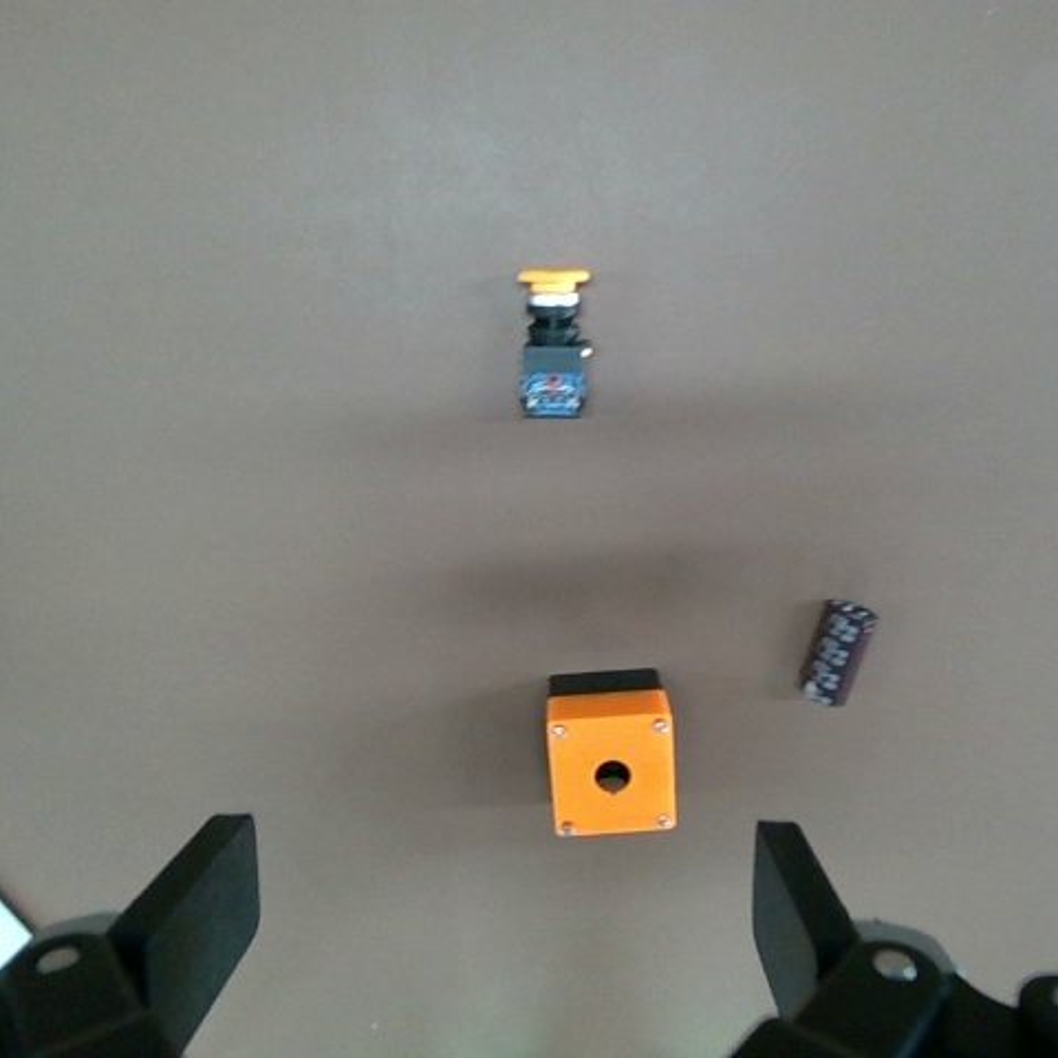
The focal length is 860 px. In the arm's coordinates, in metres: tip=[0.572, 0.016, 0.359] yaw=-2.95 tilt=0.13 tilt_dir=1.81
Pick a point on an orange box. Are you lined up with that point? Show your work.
Orange box: pixel (611, 717)
Where the gripper would land: (541, 483)
Error right in the image ≈ 0.040 m
Error up in the image ≈ -0.127 m
Image right, in the arm's axes = (cos(yaw), sin(yaw)) = (cos(-2.95), sin(-2.95)) = (-0.982, -0.190)
Image up, in the arm's axes = (-sin(yaw), cos(yaw)) = (0.190, -0.982)
Move = error right · image right + error up · image up = 0.040 · (-0.982, -0.190) + (-0.127) · (0.190, -0.982) = (-0.063, 0.117) m
Goal = tip + move = (0.572, 0.016) + (-0.063, 0.117) = (0.509, 0.133) m
Length of the move = √((-0.063)² + 0.117²) = 0.133 m
Lined up (within 0.02 m)? 0.133 ≥ 0.02, so no
